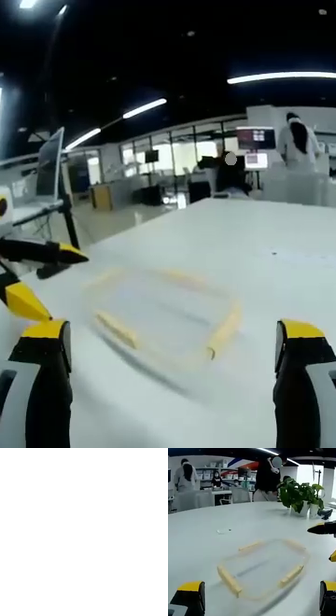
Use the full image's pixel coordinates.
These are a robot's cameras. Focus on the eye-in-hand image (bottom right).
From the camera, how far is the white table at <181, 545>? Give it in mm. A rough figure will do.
Around 351mm.
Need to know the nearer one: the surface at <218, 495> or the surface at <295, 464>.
The surface at <218, 495>, by the look of it.
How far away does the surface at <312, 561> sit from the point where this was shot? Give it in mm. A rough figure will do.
296mm.
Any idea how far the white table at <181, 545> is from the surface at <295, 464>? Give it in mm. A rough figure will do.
That's roughly 6795mm.
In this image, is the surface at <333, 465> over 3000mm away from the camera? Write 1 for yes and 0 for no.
1
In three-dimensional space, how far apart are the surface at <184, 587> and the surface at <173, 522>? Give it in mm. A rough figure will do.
657mm or so.
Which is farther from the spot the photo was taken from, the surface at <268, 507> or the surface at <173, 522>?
Looks like the surface at <268, 507>.
